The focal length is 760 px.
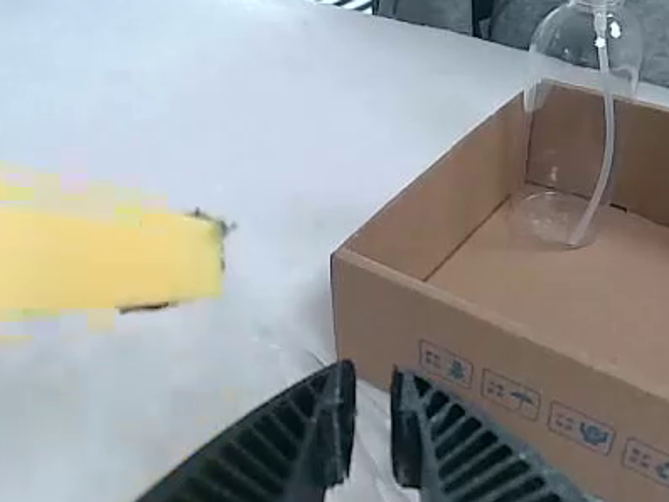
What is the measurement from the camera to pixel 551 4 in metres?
0.465

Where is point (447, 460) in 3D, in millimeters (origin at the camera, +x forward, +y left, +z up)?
(110, -17, -31)

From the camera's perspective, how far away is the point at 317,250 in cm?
32.4

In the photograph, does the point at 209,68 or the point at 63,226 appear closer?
the point at 63,226

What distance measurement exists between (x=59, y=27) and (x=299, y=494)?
1.584 ft

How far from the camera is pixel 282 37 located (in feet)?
1.628

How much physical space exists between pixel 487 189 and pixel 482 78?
0.148 meters

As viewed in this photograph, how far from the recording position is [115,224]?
0.107 metres

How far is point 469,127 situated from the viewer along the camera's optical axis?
402mm

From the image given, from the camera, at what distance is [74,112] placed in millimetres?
430

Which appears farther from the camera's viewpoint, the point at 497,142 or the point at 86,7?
the point at 86,7

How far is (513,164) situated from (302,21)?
0.240m

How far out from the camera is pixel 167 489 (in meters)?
0.099

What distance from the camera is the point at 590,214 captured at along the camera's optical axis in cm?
31.3

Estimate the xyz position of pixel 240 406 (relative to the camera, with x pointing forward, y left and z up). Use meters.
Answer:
(0.257, 0.032, -0.052)

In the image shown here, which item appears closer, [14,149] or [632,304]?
[632,304]

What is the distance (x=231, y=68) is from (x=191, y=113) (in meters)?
0.057

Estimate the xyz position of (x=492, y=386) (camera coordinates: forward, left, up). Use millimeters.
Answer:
(224, -48, -41)

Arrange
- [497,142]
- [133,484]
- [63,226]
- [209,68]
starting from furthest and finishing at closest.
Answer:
[209,68] > [497,142] > [133,484] > [63,226]

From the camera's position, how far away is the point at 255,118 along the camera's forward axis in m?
0.417

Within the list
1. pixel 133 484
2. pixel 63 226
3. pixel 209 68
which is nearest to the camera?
pixel 63 226

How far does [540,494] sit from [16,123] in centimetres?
38.9

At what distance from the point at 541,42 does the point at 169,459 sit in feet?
0.636
